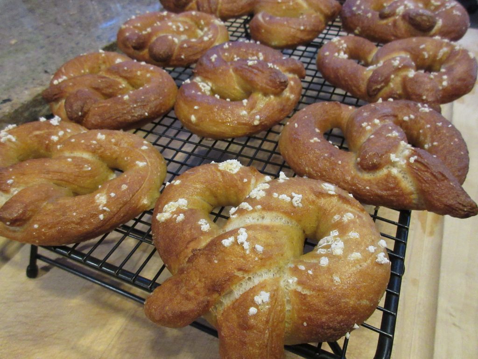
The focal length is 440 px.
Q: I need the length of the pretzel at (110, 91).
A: approx. 104 millimeters
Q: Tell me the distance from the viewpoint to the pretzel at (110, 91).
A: approx. 351 millimeters
